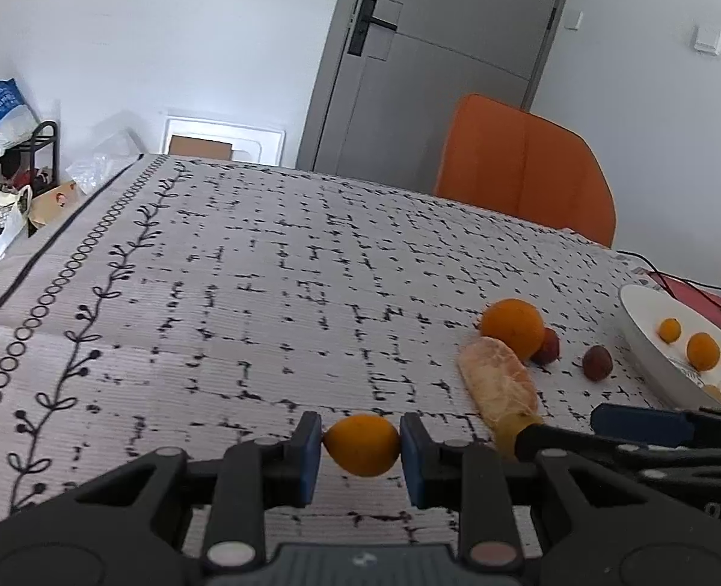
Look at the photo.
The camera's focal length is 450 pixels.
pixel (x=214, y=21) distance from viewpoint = 1.37 metres
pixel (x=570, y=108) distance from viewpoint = 1.47 metres
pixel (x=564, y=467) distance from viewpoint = 0.09 metres
